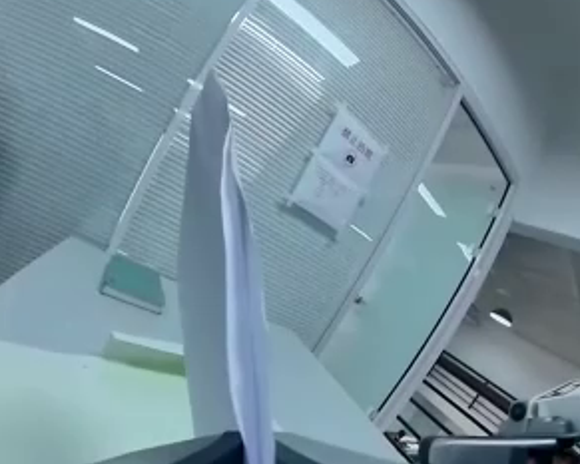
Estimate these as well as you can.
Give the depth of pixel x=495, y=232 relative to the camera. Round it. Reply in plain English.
Judging by eye, pixel x=495, y=232 is 200 cm from the camera.

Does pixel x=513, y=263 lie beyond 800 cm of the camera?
no

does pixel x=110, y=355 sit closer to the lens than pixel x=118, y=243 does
yes

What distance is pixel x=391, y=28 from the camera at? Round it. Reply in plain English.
From the lens, pixel x=391, y=28 is about 137 cm away.

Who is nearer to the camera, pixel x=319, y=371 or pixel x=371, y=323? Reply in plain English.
Comparing how far pixel x=319, y=371 and pixel x=371, y=323 are from the camera, the nearer is pixel x=319, y=371.

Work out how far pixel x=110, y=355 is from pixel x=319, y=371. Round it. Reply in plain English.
Pixel x=110, y=355 and pixel x=319, y=371 are 74 cm apart.

